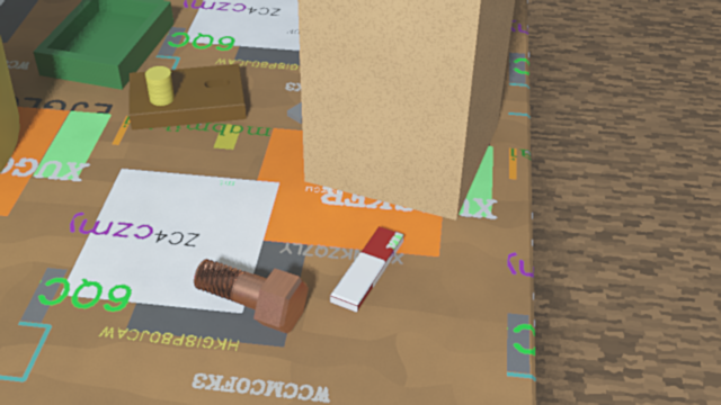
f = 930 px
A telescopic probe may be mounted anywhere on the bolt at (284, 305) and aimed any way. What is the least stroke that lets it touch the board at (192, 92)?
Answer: ~129 millimeters
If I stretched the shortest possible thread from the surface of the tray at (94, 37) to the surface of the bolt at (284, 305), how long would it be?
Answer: ~177 millimeters
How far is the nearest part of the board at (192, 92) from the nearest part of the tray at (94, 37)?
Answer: ~5 millimeters
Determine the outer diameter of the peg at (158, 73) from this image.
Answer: ~14 millimeters
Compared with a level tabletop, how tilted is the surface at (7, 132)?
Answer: ~87°
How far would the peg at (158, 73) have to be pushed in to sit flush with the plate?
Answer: ~18 millimeters
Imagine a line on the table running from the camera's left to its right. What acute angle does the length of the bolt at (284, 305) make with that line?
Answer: ~24°
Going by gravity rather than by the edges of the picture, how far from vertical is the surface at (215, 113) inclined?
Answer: ~2°
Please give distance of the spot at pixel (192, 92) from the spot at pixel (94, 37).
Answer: ~101 millimeters
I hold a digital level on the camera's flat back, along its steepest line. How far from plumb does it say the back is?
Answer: ~42°
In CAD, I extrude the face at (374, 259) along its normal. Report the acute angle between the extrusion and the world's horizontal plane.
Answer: ~90°
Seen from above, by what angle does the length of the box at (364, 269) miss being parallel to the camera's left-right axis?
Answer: ~64°
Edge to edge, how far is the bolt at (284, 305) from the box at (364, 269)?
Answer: ~12 millimeters
